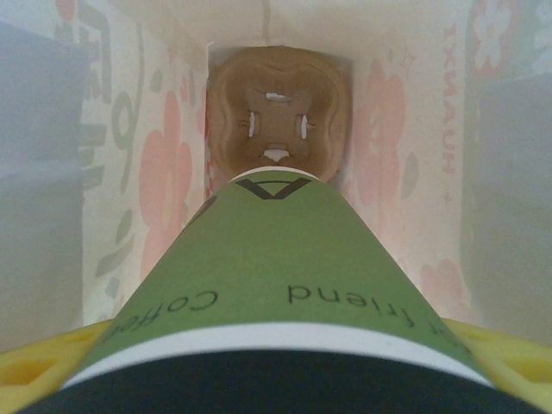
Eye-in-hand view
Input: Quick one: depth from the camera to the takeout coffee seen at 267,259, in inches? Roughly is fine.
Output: 3
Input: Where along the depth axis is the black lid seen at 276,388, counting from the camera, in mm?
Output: 46
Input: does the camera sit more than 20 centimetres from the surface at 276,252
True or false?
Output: false
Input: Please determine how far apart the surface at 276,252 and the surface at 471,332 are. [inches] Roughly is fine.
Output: 2
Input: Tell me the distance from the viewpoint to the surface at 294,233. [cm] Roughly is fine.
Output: 8
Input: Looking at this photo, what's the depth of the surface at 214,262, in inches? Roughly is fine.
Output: 3
